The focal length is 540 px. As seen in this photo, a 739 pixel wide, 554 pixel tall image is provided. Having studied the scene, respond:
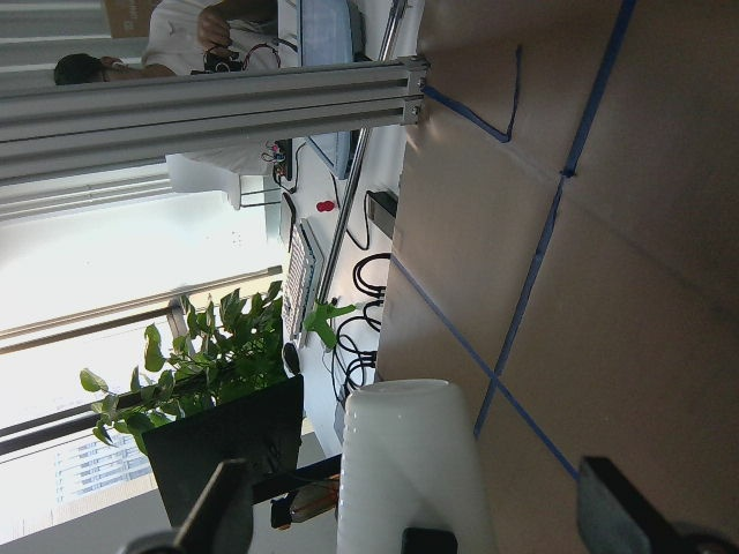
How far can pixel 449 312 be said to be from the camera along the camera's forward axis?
64.3 cm

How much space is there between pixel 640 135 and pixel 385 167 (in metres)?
0.53

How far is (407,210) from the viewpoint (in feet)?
2.22

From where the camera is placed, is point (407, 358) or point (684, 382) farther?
point (407, 358)

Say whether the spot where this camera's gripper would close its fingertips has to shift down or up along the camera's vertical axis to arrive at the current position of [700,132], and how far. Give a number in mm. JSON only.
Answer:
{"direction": "up", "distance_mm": 147}

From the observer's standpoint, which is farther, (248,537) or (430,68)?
(430,68)

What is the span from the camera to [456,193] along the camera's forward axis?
574mm

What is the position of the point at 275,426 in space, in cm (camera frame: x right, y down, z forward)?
(-20.6, 32.0, 114.8)

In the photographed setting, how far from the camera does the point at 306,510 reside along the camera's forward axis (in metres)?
1.41

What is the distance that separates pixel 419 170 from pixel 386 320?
268 millimetres

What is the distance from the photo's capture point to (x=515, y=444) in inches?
23.04

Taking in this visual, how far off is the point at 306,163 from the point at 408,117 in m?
0.64

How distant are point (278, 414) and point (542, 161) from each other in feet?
2.79

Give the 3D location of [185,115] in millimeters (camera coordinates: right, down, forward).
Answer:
(-163, -141, 470)

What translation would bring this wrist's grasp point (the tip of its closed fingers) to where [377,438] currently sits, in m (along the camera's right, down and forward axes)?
(-0.010, -0.001, 0.029)

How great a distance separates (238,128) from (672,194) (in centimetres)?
36.3

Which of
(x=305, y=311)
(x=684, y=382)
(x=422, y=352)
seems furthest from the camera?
(x=305, y=311)

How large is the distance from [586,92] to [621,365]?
8.39 inches

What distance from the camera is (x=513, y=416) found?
577 mm

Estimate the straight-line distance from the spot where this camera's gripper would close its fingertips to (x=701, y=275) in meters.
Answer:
0.28

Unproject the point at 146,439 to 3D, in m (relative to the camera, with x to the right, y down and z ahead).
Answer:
(-0.407, 0.293, 0.967)

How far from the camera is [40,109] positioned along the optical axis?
420 mm

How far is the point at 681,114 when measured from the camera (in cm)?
33.8

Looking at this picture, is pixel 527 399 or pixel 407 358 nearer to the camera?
pixel 527 399

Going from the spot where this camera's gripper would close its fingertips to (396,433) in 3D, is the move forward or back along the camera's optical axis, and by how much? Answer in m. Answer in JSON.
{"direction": "forward", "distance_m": 0.027}

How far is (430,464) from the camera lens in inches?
7.09

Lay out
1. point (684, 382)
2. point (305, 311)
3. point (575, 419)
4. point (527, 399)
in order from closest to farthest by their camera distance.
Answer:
point (684, 382)
point (575, 419)
point (527, 399)
point (305, 311)
